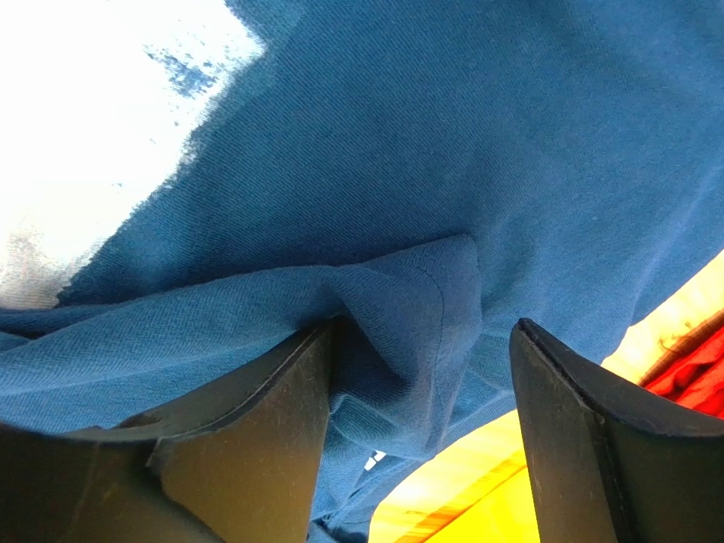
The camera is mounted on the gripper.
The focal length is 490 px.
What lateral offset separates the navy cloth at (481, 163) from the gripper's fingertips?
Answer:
0.016 metres right.
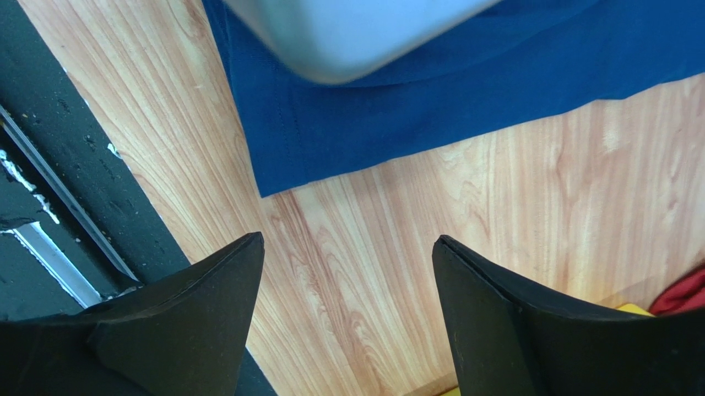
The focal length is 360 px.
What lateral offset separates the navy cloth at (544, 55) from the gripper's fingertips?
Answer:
0.114 metres right.
